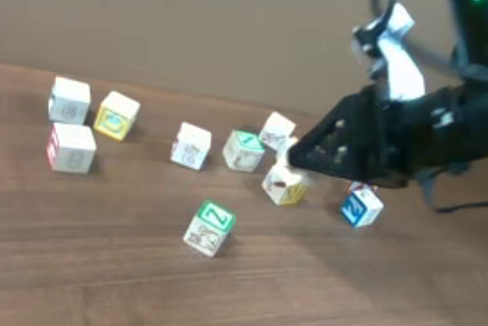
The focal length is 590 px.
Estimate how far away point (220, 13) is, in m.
0.634
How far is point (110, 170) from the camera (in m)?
0.518
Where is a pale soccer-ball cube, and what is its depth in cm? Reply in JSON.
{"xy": [211, 226], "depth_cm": 48.4}
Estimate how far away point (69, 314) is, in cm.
38.8
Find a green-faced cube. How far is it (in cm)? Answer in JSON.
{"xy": [244, 150], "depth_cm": 60.2}
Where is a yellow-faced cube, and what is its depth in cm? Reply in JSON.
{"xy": [119, 107], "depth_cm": 54.5}
